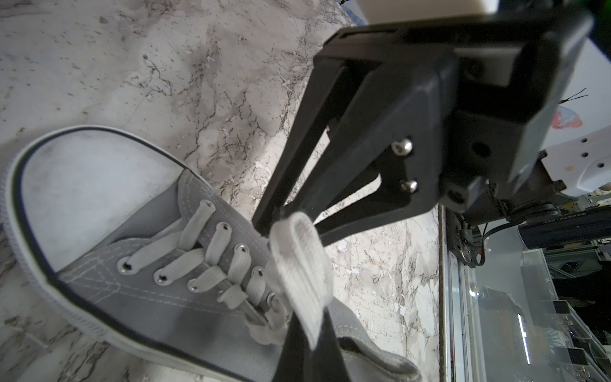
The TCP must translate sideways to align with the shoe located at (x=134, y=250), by 8.4cm left.
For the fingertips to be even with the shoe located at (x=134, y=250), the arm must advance 1.9cm.
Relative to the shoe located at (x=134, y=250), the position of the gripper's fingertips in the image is lower.
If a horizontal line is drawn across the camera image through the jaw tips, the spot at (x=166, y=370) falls below it.
